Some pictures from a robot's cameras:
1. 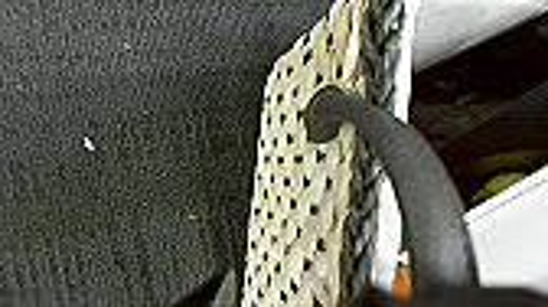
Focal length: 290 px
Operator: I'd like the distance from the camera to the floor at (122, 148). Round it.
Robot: ~24 cm
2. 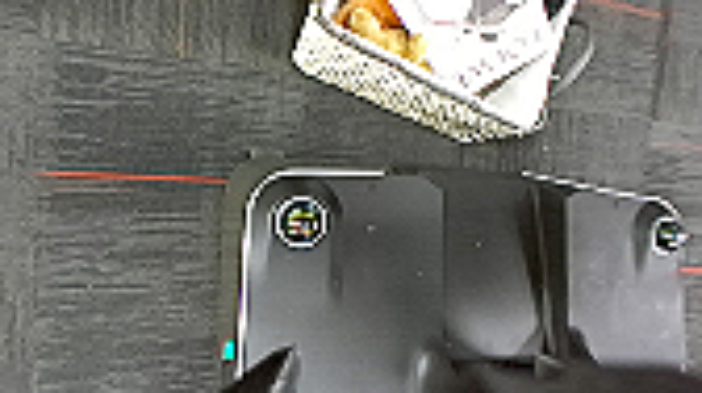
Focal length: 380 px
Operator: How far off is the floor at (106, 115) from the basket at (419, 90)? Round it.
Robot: ~48 cm
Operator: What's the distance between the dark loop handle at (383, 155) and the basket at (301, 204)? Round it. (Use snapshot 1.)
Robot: ~9 cm
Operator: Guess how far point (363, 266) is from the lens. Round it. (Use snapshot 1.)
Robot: ~11 cm
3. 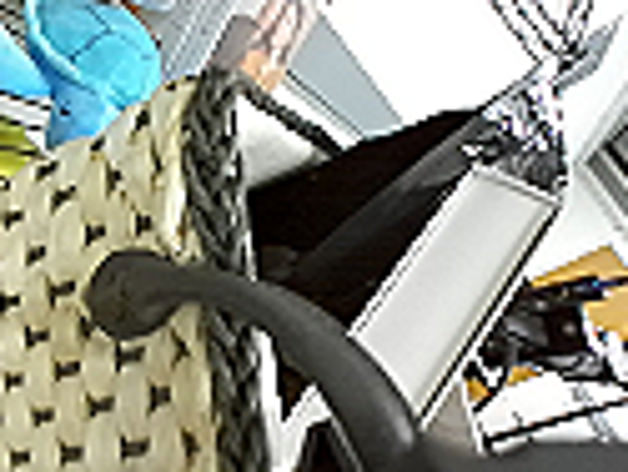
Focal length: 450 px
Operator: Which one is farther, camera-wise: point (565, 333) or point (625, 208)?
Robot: point (625, 208)
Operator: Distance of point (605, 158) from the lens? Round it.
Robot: ~378 cm
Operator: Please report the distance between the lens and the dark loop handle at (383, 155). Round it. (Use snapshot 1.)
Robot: ~8 cm
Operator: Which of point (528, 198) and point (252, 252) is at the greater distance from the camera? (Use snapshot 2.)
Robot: point (528, 198)
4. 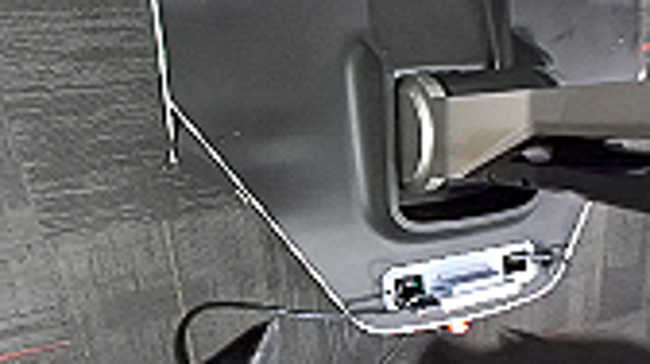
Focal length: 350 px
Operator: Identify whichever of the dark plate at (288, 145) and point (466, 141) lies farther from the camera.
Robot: the dark plate at (288, 145)
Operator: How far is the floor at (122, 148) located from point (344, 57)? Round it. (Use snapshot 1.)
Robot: ~19 cm
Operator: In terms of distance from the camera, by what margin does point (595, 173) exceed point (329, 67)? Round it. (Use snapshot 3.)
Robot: ~272 cm
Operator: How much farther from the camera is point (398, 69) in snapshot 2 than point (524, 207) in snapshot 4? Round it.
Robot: 10 cm
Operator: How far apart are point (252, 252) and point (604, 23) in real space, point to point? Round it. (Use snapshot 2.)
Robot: ~96 cm
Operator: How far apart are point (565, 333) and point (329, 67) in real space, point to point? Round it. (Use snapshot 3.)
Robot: ~83 cm
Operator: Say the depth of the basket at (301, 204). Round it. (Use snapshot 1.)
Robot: ~17 cm
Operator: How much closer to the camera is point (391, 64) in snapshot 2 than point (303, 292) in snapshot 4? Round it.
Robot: 24 cm
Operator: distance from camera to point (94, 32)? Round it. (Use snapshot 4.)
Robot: ~56 cm
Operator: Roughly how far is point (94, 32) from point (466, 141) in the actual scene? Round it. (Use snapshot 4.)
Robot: ~60 cm
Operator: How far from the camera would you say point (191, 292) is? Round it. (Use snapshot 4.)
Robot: ~70 cm
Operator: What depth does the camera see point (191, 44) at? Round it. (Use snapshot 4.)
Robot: ~35 cm
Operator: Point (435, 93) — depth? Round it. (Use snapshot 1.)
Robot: ~23 cm
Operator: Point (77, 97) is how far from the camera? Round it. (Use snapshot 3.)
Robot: ~37 cm
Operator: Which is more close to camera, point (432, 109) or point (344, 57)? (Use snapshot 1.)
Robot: point (344, 57)
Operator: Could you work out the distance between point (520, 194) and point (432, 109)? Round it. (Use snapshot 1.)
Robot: ~12 cm
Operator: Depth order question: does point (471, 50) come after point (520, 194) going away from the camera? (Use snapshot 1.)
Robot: yes
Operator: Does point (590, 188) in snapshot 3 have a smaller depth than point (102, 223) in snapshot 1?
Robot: no
